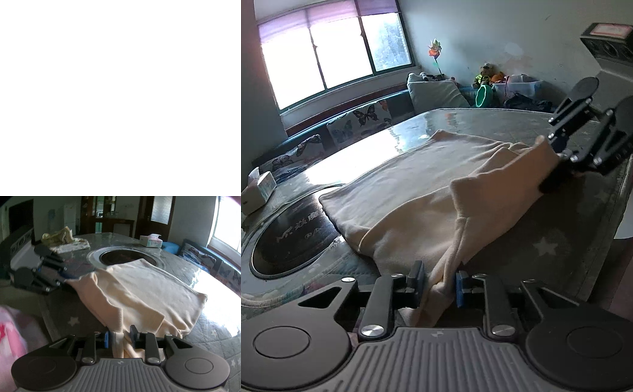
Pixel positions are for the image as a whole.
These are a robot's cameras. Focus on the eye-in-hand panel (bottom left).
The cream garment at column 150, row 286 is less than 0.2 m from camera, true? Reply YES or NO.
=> NO.
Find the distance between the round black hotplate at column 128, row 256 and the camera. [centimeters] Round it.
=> The camera sees the round black hotplate at column 128, row 256 at a depth of 46 cm.
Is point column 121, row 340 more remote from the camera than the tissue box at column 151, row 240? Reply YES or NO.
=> NO.
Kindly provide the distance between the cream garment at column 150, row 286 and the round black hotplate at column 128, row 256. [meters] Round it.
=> distance from the cream garment at column 150, row 286 to the round black hotplate at column 128, row 256 is roughly 0.23 m
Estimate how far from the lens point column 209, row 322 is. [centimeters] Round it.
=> The range from the camera to point column 209, row 322 is 21 cm.
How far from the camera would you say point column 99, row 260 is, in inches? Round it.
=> Looking through the camera, point column 99, row 260 is about 16 in away.
